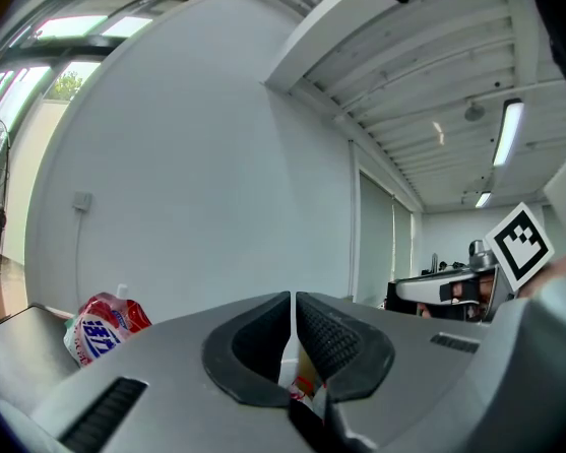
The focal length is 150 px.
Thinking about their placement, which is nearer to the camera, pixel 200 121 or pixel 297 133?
pixel 200 121

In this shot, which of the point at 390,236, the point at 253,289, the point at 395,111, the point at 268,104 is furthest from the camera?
the point at 390,236

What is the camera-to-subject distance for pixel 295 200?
1066 mm

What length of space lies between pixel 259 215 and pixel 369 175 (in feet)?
6.521

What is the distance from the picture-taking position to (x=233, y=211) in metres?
0.826

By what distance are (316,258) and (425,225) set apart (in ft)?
15.221

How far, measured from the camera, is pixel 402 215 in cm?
303.1

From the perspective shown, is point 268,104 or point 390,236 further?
point 390,236

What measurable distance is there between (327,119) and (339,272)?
5.043ft

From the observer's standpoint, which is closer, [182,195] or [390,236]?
[182,195]

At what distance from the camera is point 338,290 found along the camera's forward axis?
1.295 metres

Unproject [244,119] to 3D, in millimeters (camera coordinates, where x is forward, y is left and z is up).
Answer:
(866, 261, 703)

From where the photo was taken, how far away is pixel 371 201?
205.8 cm

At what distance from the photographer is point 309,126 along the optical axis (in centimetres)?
120.5

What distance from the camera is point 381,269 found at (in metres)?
2.152

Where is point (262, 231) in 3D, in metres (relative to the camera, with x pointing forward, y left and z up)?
(0.919, 0.123, -0.028)

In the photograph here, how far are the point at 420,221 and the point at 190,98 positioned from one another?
5501mm

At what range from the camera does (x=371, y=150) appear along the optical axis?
169.9cm

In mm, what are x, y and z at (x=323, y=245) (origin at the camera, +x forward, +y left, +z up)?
(1208, -328, -154)

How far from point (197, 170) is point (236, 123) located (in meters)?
0.405

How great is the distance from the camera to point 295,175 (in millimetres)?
1078

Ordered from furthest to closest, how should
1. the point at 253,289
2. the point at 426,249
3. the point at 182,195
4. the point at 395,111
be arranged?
the point at 426,249, the point at 395,111, the point at 253,289, the point at 182,195

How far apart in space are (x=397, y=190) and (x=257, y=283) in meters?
3.147
